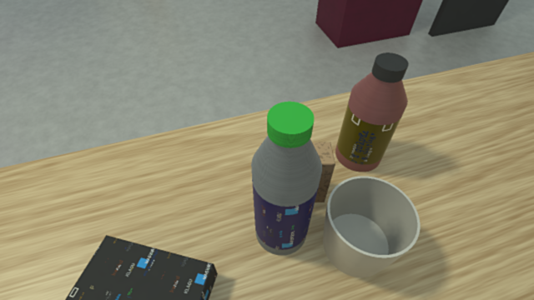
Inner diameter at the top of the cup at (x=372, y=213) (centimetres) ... 7
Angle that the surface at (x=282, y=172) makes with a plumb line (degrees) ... 23
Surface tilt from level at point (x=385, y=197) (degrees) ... 86
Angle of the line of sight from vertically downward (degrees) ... 40
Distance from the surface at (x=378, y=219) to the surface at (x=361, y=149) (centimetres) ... 8
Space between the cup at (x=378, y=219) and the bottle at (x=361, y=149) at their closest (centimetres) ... 6
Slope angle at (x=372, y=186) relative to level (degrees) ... 87
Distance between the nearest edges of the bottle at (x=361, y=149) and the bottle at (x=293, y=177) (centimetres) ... 9
